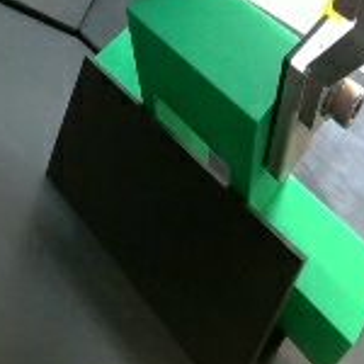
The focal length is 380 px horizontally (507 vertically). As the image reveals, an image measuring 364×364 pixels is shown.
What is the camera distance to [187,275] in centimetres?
14.8

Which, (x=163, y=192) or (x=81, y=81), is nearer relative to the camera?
(x=163, y=192)

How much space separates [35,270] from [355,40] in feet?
0.38

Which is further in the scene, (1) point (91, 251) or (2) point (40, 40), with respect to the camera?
(2) point (40, 40)

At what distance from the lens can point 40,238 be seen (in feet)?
0.49

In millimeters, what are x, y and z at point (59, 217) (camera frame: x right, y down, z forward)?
(-54, 12, 168)

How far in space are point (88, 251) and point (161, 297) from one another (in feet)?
0.11

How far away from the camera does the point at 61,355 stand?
114 millimetres

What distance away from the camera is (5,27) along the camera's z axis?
351mm

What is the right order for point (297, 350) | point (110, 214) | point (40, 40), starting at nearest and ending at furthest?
1. point (110, 214)
2. point (297, 350)
3. point (40, 40)

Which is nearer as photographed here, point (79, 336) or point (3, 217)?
point (79, 336)

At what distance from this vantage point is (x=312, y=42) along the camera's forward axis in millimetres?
106

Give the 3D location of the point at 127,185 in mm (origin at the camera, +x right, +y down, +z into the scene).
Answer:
(-23, 1, 164)

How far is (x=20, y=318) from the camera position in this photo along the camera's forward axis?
0.381ft

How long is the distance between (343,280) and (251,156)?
0.202ft

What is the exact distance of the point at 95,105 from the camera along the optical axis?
0.571 feet

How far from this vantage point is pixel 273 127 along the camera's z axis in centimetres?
12.2

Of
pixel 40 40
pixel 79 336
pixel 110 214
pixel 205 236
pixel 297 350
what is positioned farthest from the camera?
pixel 40 40

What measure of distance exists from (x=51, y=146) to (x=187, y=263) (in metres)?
0.11

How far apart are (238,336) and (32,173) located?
112mm

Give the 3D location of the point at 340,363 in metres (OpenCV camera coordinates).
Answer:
(0.090, 0.077, 0.214)

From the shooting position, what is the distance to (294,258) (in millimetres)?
127
